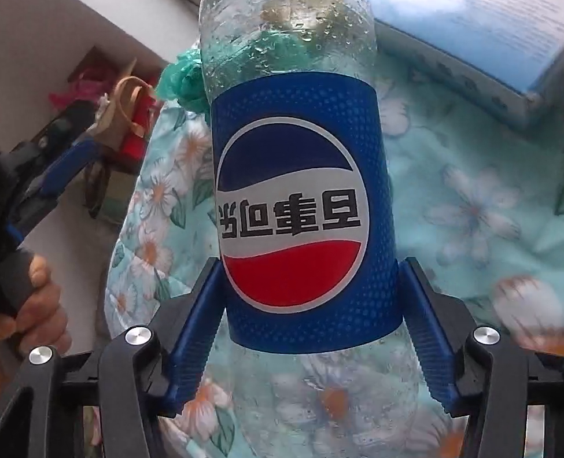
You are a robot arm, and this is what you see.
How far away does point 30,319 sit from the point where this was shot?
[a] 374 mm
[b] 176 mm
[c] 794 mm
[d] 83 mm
b
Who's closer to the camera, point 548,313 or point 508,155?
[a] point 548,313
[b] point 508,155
a
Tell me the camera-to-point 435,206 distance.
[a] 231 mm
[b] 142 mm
b
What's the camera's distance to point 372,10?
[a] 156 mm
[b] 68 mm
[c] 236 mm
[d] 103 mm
a
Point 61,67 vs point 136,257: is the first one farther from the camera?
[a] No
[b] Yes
b
